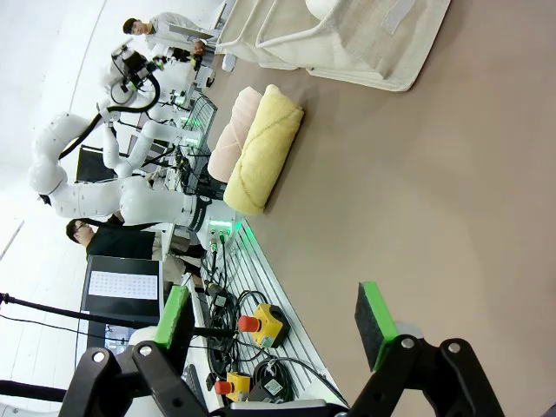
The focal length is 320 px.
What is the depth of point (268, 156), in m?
0.525
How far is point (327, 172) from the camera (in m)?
0.437
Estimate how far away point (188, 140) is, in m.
2.066
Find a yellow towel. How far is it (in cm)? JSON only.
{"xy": [274, 126], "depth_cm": 50.3}
